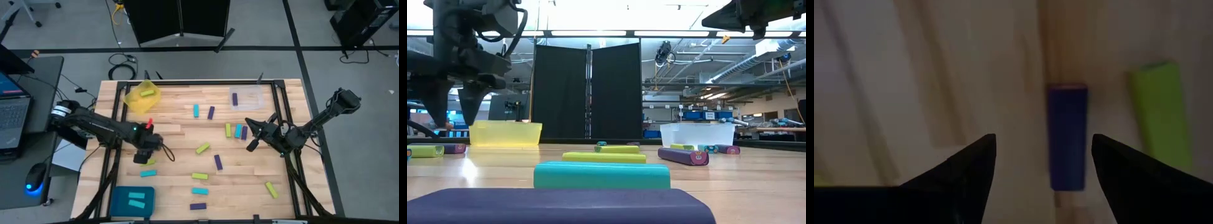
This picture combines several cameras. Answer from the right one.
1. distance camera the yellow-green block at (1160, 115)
about 127 millimeters
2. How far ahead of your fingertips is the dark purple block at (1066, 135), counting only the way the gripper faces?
about 32 millimeters
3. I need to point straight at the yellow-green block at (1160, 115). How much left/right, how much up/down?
72 millimeters to the right / 7 millimeters up
